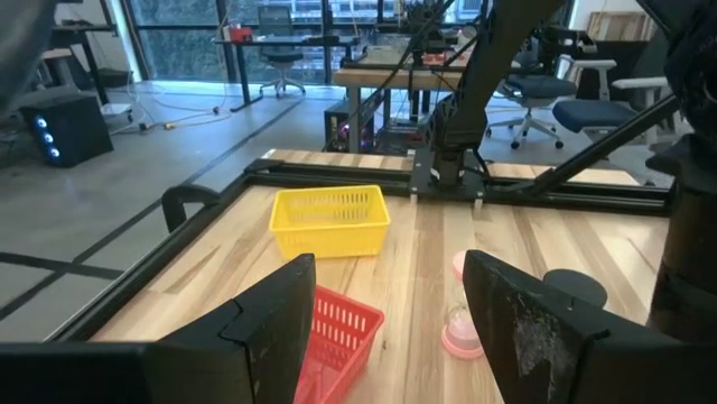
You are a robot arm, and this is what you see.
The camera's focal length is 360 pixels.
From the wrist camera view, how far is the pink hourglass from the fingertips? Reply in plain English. The Euclidean distance from the gripper fingertips to the pink hourglass is 10.5 inches.
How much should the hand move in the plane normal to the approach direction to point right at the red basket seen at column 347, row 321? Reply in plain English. Before approaching the red basket, the arm must first move 0.9 inches left and 6.4 inches down.
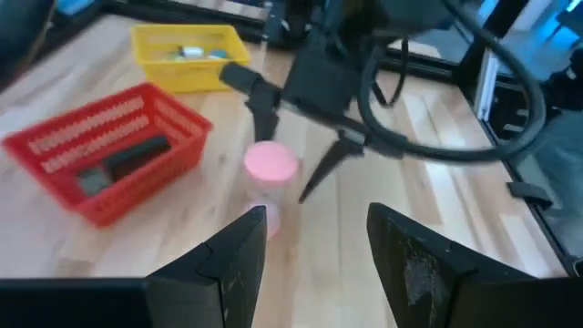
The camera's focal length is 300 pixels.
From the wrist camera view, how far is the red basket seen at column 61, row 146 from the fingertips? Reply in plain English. The Euclidean distance from the gripper fingertips to the red basket seen at column 61, row 146 is 12.2 inches.
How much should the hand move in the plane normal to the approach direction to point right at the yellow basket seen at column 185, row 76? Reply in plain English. Before approaching the yellow basket seen at column 185, row 76, the arm must first move 6.4 inches left and 1.4 inches up.
